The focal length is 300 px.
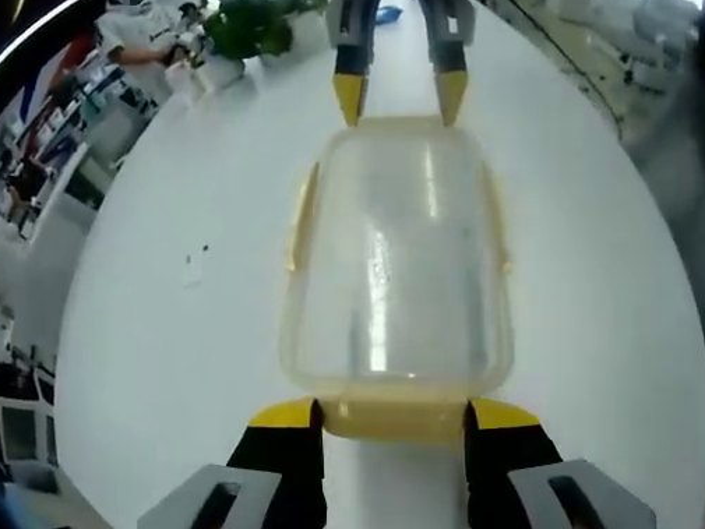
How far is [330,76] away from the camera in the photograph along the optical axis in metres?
0.50

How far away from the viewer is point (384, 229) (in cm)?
21.4

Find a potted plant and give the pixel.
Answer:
(263, 3)

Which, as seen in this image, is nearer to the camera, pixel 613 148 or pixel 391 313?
pixel 391 313

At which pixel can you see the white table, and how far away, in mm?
(173, 317), 340 mm

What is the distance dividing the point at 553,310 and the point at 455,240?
117 millimetres

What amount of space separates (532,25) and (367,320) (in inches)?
127.99

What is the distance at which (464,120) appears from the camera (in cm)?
34.3

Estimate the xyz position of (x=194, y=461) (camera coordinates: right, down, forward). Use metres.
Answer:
(-0.188, 0.219, 0.245)

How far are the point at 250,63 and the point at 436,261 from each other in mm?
878

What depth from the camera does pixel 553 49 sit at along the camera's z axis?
150.2 cm

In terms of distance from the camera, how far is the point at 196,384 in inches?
11.27

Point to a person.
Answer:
(147,31)

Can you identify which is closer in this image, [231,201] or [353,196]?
[353,196]

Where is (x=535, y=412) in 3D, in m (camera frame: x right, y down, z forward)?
(0.143, 0.122, 0.184)

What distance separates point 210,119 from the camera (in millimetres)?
582

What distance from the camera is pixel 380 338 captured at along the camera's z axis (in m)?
0.19

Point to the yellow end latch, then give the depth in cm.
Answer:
(394, 420), 11.0 cm

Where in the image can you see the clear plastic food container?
(397, 261)

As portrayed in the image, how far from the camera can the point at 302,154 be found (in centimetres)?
39.6

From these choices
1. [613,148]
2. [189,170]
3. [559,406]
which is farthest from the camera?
[189,170]

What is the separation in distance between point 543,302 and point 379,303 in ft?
0.49
